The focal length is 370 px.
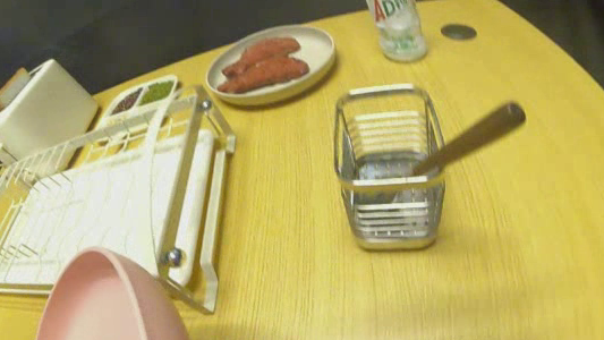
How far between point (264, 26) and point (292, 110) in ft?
1.027

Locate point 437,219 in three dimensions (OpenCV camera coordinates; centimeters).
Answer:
(10.1, 3.7, 25.7)

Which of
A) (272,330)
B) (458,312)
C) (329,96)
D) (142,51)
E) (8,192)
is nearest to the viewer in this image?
(458,312)

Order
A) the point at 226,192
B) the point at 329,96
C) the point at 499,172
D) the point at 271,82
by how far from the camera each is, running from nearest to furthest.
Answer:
1. the point at 499,172
2. the point at 226,192
3. the point at 329,96
4. the point at 271,82

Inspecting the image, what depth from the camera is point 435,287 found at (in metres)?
0.247

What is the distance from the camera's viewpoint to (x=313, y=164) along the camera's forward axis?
0.376 m

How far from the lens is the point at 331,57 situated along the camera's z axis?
48.1 centimetres

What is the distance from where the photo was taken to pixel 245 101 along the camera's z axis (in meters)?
0.480

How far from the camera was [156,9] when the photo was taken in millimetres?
619

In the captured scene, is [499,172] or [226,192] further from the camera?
[226,192]

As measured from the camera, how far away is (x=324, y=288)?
271 mm

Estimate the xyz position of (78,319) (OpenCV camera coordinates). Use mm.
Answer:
(-135, 107, 184)

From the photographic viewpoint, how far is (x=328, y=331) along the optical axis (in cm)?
24.4

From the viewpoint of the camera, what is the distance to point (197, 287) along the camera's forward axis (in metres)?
0.299

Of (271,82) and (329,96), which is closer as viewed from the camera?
(329,96)

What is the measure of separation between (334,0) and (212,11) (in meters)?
0.230

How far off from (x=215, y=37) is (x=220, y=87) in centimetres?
23.1

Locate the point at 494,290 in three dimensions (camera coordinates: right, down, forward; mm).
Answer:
(147, 89, 231)

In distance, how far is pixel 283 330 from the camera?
25.2 centimetres

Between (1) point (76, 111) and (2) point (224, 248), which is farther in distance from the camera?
(1) point (76, 111)

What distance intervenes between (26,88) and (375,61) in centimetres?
54.7

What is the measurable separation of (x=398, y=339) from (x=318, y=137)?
0.251 meters

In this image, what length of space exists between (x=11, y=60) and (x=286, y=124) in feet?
2.325
